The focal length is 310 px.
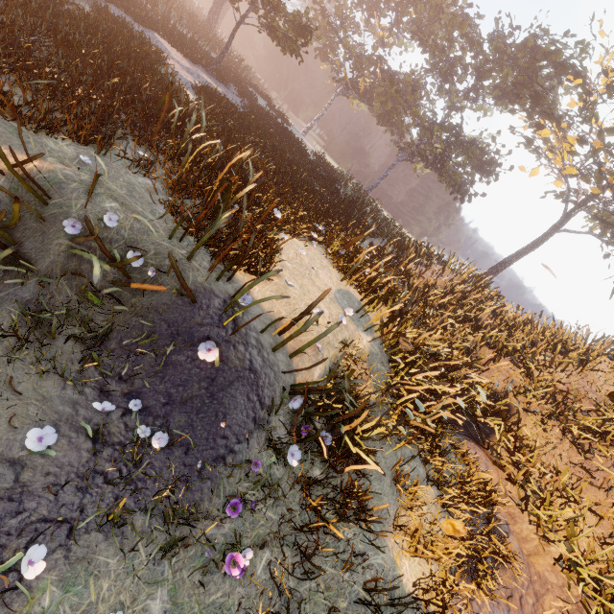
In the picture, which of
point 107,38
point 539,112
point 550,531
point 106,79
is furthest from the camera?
point 539,112

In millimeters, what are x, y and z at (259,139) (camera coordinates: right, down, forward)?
(-2100, -7404, 13578)

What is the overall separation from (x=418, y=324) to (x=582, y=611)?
7030mm

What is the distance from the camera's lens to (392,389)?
6.91 metres

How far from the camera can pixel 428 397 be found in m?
7.46

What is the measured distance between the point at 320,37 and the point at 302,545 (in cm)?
2413

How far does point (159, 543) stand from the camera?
10.5 feet

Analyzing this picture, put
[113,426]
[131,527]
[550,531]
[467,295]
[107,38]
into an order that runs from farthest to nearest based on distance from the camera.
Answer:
[467,295] → [107,38] → [550,531] → [113,426] → [131,527]

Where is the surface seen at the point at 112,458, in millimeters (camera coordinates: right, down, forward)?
(-2003, 1558, 3166)

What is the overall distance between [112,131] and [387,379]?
24.9ft

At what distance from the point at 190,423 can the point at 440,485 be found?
18.0 ft

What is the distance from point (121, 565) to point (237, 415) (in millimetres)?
1737

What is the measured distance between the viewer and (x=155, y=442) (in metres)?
3.54

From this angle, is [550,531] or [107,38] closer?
[550,531]

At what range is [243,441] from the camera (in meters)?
4.05

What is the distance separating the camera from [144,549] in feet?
10.1

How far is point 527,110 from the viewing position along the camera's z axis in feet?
81.0

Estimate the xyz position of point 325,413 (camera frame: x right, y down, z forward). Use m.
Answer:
(0.30, 1.74, 4.99)

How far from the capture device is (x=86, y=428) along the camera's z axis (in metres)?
3.36

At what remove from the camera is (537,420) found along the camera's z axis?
10.3 m

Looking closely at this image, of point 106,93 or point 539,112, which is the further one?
point 539,112

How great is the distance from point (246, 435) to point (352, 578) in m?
2.23

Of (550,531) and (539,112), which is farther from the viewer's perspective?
(539,112)
